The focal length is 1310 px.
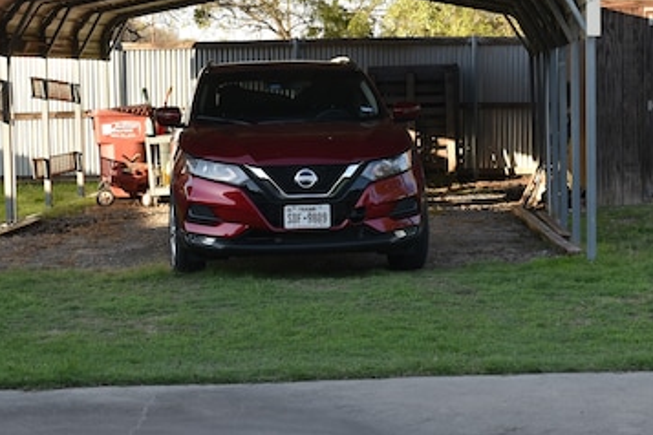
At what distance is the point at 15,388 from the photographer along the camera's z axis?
674 cm

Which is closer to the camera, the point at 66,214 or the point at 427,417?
the point at 427,417

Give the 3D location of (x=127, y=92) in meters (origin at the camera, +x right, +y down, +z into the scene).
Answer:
(-3.39, -2.13, 22.48)

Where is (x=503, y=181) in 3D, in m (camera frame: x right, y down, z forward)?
(2.90, -0.58, 21.29)

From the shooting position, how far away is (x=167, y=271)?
10.9 m

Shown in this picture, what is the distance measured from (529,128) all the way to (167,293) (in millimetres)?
13318

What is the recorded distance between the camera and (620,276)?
32.7 feet

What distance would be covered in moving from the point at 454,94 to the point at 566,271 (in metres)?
11.0

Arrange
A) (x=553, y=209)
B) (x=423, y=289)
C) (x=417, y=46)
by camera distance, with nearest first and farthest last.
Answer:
(x=423, y=289)
(x=553, y=209)
(x=417, y=46)

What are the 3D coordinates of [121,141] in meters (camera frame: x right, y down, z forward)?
(-2.83, -1.05, 18.29)

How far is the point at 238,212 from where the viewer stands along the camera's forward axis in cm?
1013

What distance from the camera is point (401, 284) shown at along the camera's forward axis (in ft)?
32.4

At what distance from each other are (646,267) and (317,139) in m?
2.84

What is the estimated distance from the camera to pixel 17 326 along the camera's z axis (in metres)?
8.46

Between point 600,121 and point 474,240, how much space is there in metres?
4.44

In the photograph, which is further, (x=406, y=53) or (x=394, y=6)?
(x=394, y=6)

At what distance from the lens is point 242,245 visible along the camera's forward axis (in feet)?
33.4

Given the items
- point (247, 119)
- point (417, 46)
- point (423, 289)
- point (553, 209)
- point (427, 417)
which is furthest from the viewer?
point (417, 46)

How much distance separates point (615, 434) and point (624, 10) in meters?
11.8

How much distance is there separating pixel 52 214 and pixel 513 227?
586cm

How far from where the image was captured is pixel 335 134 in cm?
1055

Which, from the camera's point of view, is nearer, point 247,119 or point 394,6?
point 247,119

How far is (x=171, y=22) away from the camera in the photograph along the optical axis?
36983 mm
